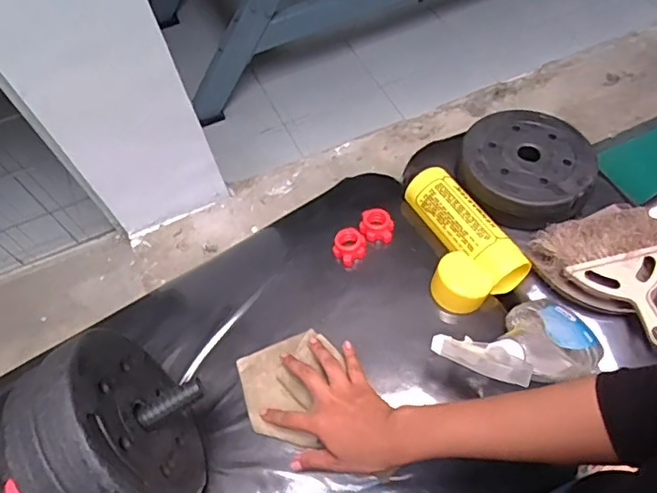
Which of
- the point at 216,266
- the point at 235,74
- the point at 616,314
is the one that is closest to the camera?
the point at 616,314

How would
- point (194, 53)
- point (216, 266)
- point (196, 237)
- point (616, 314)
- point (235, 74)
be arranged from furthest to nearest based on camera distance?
point (194, 53), point (235, 74), point (196, 237), point (216, 266), point (616, 314)

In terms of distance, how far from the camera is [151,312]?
0.763 meters

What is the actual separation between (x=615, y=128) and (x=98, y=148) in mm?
1309

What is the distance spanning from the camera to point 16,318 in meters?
1.404

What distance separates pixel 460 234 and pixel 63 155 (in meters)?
0.929

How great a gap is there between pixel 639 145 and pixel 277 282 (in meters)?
1.187

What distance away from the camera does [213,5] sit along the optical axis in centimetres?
227.9

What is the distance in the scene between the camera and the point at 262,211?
4.887 feet

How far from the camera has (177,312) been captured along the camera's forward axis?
75.1 centimetres

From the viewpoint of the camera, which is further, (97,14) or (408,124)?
(408,124)

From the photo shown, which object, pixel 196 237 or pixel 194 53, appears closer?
pixel 196 237

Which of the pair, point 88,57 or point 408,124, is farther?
point 408,124

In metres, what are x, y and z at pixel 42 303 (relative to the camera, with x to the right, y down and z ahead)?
(-0.720, 0.143, 1.430)

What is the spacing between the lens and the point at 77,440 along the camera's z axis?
0.435 metres

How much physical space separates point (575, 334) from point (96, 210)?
121.4cm

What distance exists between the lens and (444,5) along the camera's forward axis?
212.3cm

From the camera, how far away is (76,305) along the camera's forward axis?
1416 mm

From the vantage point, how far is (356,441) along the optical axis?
1.604ft

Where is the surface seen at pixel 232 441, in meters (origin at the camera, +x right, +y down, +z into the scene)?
(-0.101, 0.205, 0.586)

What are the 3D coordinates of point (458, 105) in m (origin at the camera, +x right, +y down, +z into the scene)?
(0.378, -0.410, 1.600)

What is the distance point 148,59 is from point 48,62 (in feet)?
0.566

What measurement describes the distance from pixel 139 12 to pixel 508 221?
29.46 inches
